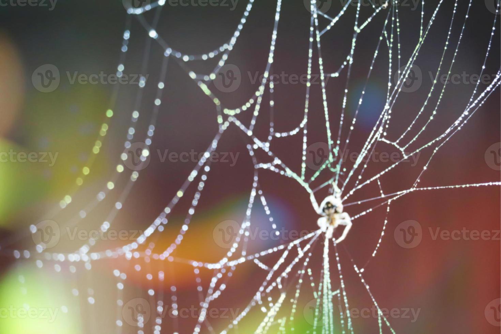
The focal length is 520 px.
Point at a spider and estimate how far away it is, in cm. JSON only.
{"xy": [333, 215], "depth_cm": 12.0}
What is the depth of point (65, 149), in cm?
11.0
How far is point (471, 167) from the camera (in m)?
0.147
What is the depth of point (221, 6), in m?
0.120
